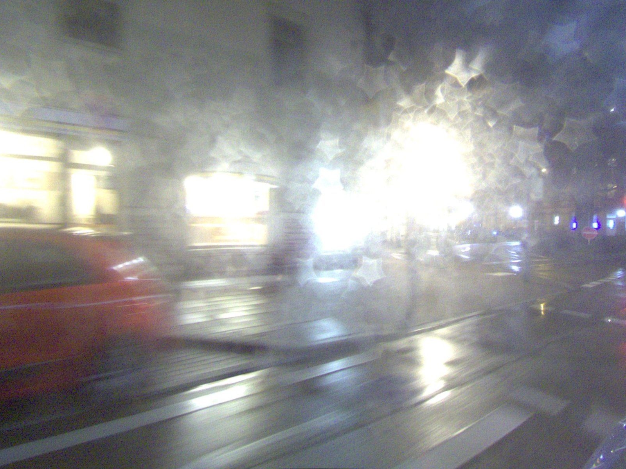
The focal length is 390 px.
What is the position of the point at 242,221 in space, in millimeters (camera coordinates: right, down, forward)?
(-2010, -357, 11152)

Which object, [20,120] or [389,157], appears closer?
[20,120]

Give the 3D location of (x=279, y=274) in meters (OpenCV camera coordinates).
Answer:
(-0.85, 0.99, 9.98)

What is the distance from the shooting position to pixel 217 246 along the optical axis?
1048 cm

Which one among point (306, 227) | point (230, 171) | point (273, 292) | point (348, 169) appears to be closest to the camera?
point (273, 292)

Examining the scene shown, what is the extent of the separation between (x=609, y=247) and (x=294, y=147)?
56.9 feet

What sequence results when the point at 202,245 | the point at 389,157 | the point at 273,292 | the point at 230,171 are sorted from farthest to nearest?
the point at 389,157, the point at 202,245, the point at 230,171, the point at 273,292

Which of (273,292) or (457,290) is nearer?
(273,292)

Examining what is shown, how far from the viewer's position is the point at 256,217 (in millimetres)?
11340

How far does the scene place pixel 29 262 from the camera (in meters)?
3.26

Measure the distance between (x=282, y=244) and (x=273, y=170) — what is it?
7.30ft

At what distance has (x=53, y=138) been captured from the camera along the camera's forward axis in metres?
8.28

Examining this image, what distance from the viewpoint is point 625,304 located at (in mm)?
7559

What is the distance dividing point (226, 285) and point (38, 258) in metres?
5.31

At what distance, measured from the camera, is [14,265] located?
3181mm

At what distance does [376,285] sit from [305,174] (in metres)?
4.45

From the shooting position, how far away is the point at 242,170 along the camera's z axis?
31.0 ft

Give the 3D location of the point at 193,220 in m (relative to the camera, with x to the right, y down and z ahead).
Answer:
(-3.12, -0.36, 10.15)

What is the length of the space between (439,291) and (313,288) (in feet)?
9.13

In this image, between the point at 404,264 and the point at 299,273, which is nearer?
the point at 299,273

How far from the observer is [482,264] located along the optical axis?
1410cm

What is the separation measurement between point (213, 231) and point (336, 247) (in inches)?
158

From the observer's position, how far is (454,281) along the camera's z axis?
9.94 meters
